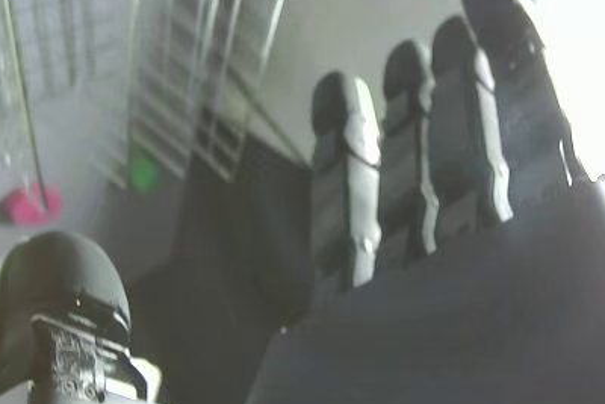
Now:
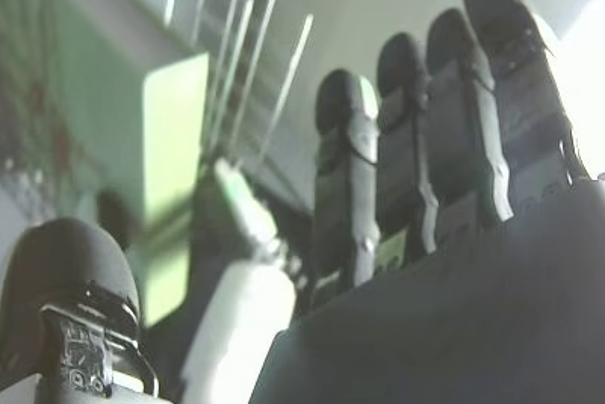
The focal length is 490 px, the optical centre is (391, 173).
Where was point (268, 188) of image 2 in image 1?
[260, 137]
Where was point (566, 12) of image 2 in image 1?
out of view
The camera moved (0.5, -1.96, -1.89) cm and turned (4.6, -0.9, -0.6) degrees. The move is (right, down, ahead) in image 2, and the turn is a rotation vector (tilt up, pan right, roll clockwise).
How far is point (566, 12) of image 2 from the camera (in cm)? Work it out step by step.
In image 1: out of view, so can't triangulate
Estimated depth: about 39.1 cm
